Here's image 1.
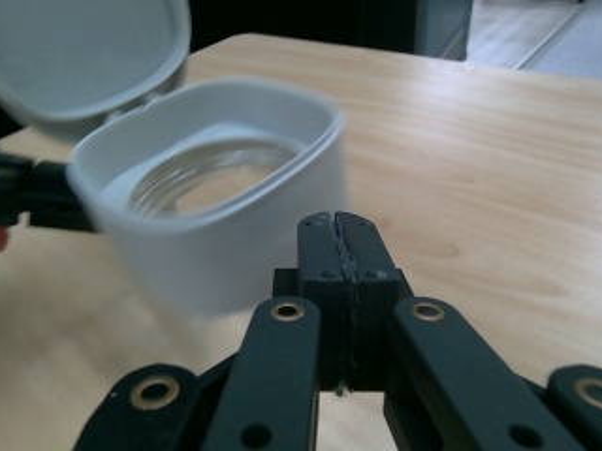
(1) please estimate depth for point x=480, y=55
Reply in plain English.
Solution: Roughly 1939 mm from the viewpoint.
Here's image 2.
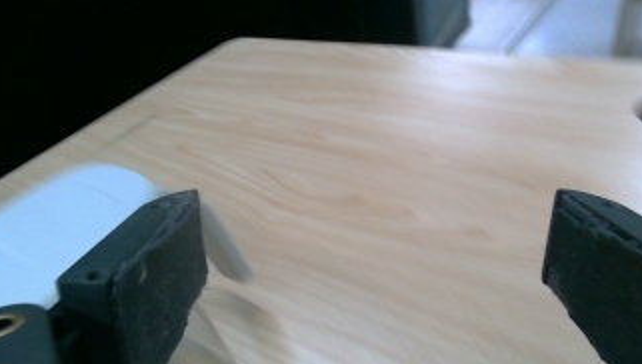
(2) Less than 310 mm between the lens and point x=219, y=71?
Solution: No
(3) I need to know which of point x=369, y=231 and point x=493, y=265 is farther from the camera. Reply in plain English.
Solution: Point x=369, y=231, by depth.
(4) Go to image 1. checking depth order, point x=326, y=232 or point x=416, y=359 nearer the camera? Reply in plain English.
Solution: Point x=416, y=359 is closer.
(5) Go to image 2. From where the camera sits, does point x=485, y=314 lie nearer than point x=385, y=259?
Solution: Yes
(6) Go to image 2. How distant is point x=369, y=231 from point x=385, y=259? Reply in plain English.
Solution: Estimated: 27 mm.
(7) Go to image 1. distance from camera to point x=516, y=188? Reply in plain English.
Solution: The camera is 245 mm from point x=516, y=188.
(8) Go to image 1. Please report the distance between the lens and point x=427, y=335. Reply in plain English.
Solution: 65 mm from the camera.
